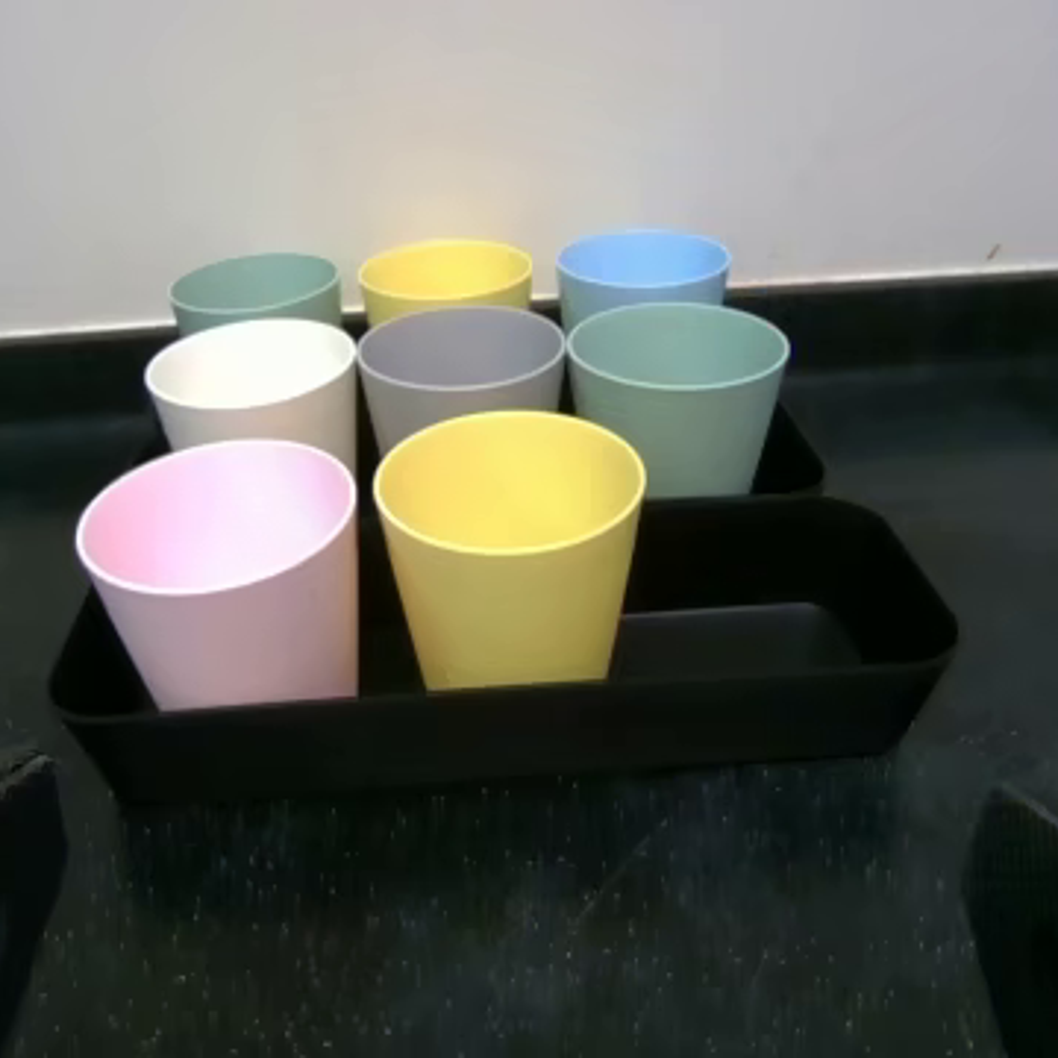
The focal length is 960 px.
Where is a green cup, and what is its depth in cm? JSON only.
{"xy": [677, 365], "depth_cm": 41.1}
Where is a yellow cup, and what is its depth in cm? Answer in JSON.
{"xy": [506, 486], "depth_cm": 33.0}
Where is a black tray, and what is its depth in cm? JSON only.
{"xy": [789, 621], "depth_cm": 35.7}
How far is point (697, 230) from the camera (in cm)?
51.1
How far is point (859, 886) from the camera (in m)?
0.260
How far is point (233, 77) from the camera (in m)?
0.475
